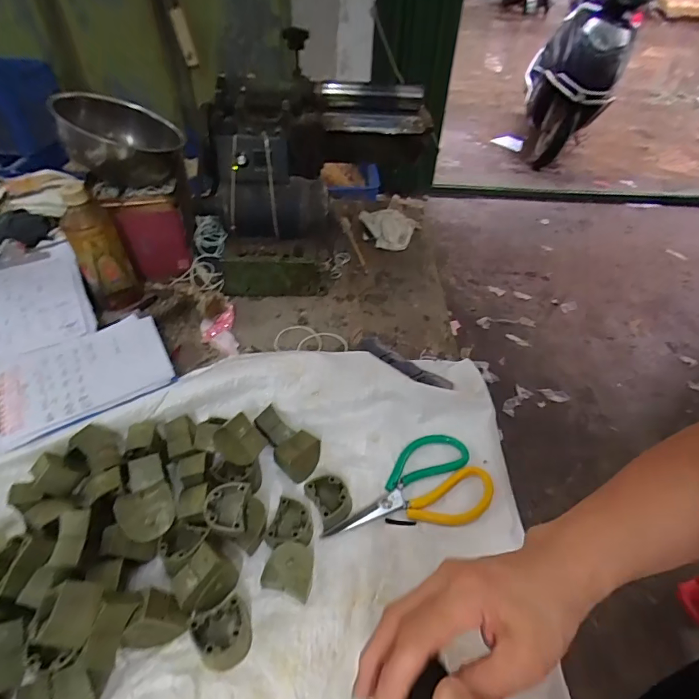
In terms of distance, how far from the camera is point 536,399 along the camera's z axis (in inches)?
57.08

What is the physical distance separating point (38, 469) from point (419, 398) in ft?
1.37

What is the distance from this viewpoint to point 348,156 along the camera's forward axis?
75.4cm

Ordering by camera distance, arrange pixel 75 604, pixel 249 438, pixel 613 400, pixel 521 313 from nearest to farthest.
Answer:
pixel 75 604, pixel 249 438, pixel 613 400, pixel 521 313

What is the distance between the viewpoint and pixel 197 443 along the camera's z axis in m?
0.46

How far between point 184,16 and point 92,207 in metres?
1.64

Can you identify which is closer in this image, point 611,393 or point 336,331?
point 336,331

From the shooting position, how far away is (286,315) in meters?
0.67

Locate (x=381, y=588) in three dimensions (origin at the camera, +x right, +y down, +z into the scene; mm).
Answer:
(30, 227, 401)

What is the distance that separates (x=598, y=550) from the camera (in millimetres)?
268

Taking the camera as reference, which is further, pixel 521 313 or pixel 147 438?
pixel 521 313

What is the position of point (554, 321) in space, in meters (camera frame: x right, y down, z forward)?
(0.852, -0.117, 1.759)

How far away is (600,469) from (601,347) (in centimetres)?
58.9

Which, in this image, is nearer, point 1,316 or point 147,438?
point 147,438

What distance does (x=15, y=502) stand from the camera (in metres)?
0.40

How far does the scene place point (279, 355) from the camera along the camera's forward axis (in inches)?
21.97

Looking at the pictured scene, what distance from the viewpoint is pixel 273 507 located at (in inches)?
17.74

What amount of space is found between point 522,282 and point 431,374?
5.019 ft

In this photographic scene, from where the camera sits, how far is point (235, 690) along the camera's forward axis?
0.34 m

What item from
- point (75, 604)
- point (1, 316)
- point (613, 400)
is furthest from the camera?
point (613, 400)

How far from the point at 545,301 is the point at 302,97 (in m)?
1.50

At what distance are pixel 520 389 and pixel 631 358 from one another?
526 mm

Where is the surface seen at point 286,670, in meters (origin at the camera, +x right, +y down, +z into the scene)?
(-0.053, 0.271, 0.356)
